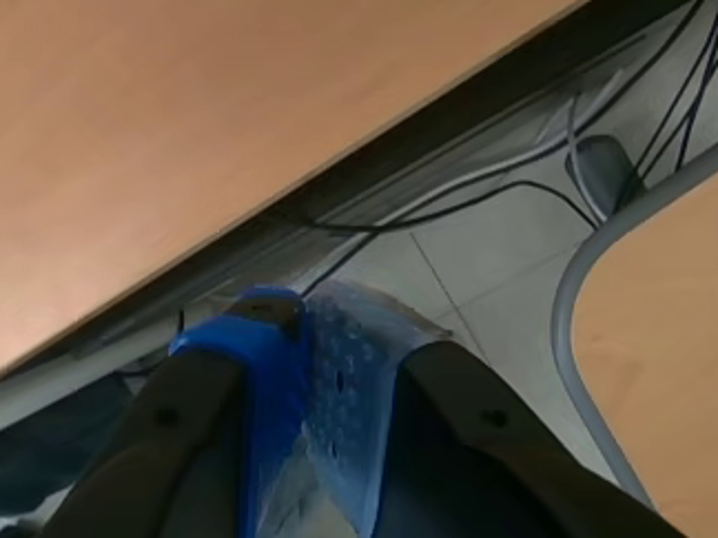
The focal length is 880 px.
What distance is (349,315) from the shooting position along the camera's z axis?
11.8 cm

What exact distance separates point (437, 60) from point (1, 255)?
0.243 metres

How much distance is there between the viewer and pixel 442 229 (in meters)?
1.089

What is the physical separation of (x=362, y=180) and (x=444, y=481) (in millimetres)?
451

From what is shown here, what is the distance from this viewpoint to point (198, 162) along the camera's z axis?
0.409 metres

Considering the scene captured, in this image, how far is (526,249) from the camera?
1.069 metres

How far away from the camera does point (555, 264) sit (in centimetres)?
106.5

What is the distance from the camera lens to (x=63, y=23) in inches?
16.32

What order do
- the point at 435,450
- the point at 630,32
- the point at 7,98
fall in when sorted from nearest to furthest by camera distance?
the point at 435,450, the point at 7,98, the point at 630,32

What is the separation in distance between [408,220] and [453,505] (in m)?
1.005

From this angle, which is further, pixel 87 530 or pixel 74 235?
pixel 74 235

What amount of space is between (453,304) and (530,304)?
0.091 metres

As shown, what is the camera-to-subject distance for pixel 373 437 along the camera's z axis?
0.366ft

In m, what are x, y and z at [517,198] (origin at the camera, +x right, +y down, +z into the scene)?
(0.181, -0.083, 1.062)

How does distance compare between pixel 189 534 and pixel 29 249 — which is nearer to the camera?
pixel 189 534

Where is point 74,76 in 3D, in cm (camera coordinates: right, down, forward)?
(-14.0, -9.6, 41.7)

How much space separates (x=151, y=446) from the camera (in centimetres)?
8.4

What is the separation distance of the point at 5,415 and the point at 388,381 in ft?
2.232

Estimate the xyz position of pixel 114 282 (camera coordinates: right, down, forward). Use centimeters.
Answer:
(-12.3, 0.7, 42.8)

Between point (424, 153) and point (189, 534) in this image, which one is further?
point (424, 153)

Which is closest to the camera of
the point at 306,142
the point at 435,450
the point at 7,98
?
the point at 435,450

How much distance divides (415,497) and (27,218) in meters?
0.381

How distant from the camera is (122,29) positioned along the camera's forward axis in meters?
0.408
